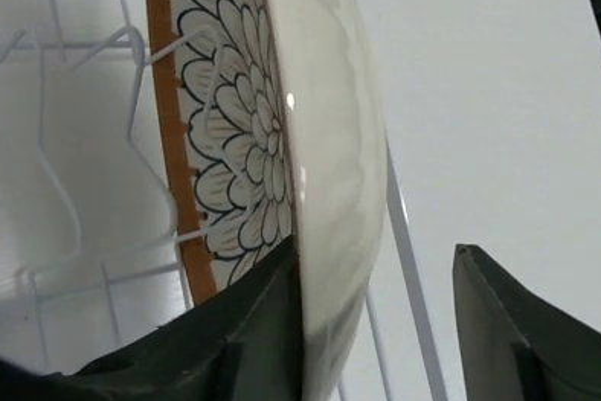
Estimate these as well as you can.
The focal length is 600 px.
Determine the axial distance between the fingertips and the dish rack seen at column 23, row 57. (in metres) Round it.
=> approximately 0.14 m
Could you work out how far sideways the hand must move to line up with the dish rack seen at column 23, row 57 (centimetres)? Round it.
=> left by 17 cm
